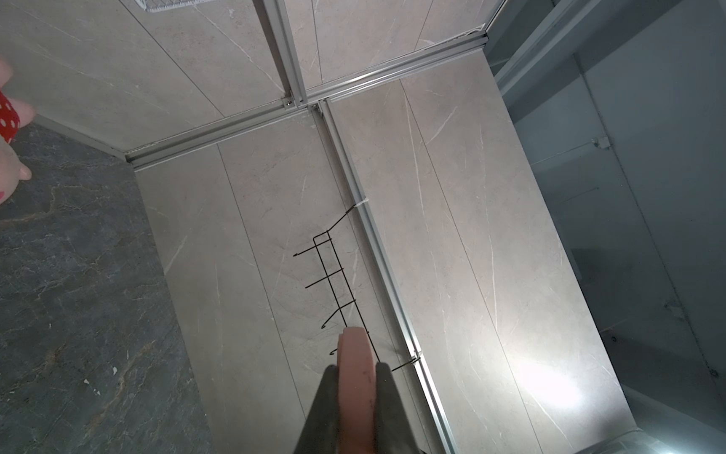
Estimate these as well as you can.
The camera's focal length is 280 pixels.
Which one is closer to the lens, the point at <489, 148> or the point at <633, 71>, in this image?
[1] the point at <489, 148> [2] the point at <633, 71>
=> [1] the point at <489, 148>
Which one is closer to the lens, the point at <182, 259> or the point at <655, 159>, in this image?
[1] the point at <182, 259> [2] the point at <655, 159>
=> [1] the point at <182, 259>
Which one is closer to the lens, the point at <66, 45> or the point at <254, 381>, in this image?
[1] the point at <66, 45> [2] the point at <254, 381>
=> [1] the point at <66, 45>
